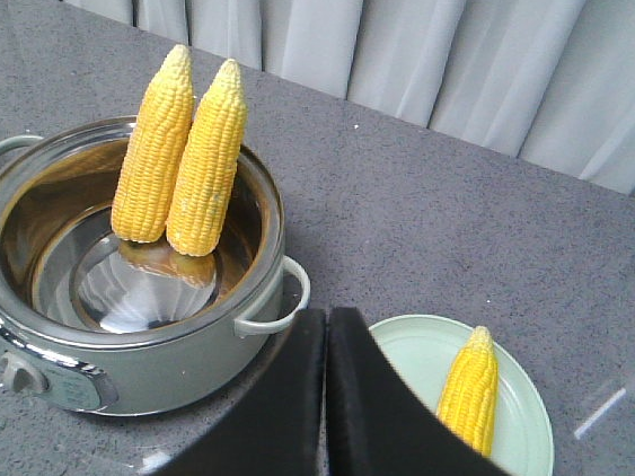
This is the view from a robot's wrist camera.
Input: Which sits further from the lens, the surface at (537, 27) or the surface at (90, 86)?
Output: the surface at (90, 86)
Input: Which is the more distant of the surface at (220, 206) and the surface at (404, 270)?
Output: the surface at (404, 270)
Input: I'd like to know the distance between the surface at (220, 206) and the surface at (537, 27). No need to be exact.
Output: around 17 inches
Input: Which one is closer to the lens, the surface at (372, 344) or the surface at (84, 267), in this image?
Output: the surface at (372, 344)
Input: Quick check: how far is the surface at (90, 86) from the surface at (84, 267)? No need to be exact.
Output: around 14 inches
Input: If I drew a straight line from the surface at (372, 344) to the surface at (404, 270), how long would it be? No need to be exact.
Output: around 21 inches
